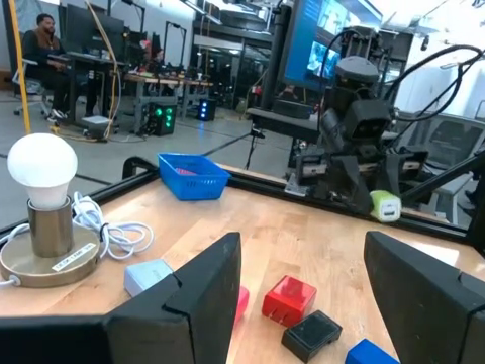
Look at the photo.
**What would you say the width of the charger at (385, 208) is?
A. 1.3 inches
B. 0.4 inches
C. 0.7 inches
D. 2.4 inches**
A.

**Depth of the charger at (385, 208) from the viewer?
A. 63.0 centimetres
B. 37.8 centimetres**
B.

